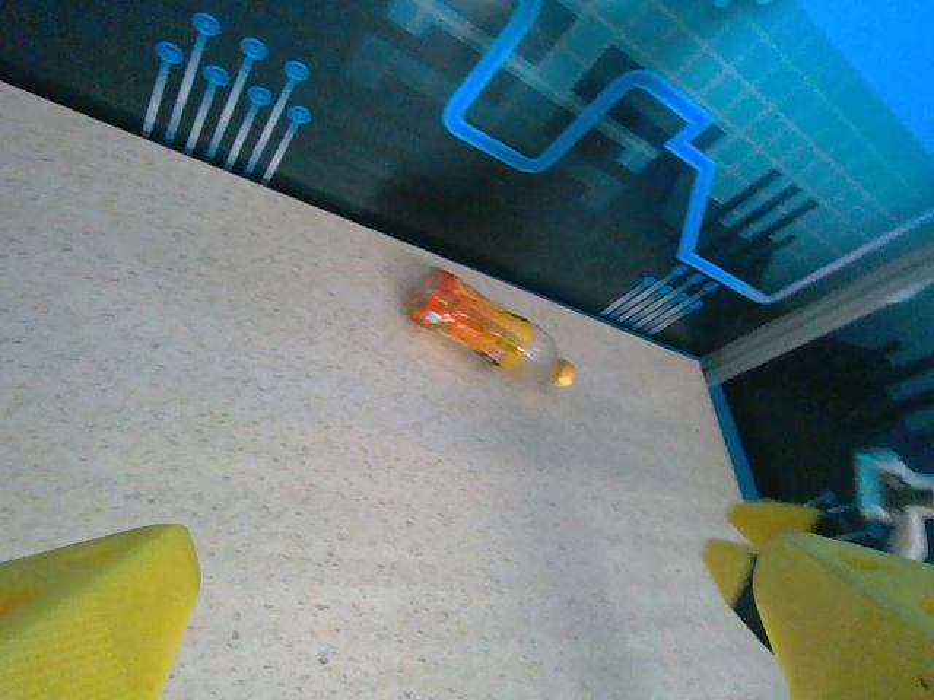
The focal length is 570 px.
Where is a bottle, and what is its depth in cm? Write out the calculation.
Position in the image: (445, 305)
Edge pixels: (483, 355), (506, 311)
Span in pixels = √((506 − 483)² + (355 − 311)²) = 50 px
True span ≈ 5.2 cm
Depth = focal length × true span / span in pixels = 570 × 5.2 / 50 = 59.3 cm
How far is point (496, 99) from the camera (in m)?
0.523
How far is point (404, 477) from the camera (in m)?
0.506
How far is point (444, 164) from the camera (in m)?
0.580
